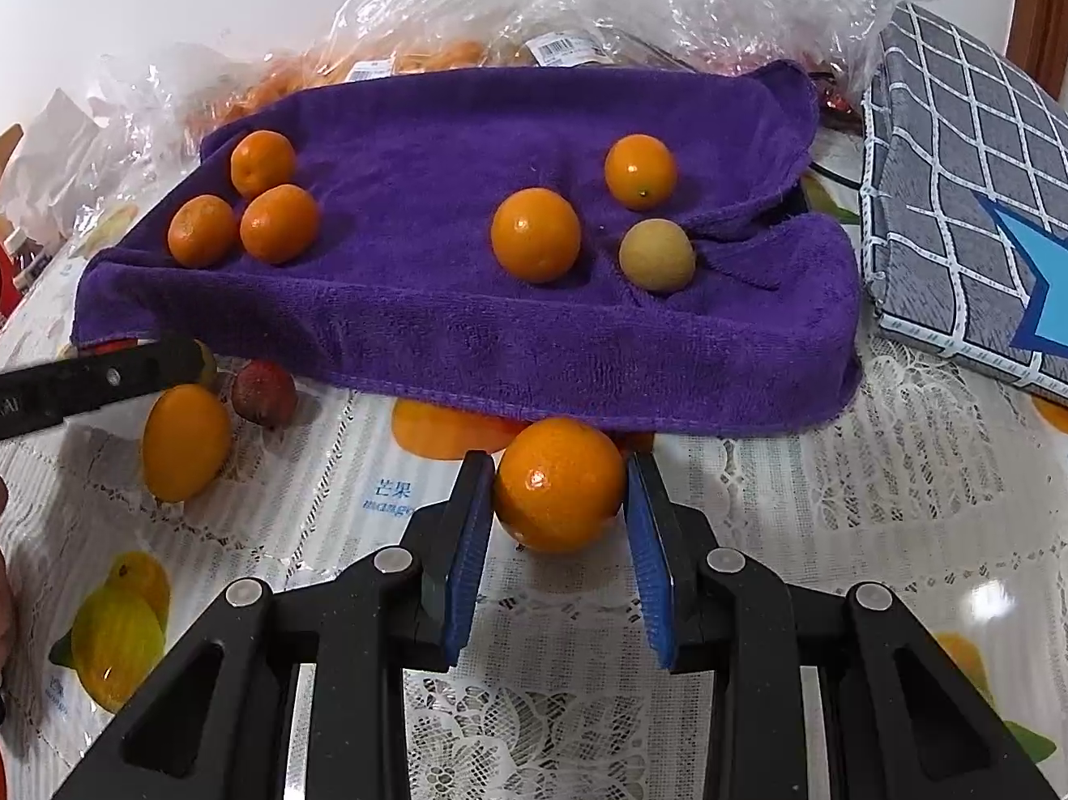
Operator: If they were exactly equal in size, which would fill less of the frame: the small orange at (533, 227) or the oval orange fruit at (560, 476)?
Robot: the small orange
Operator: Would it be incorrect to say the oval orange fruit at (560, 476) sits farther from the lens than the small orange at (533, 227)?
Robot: yes
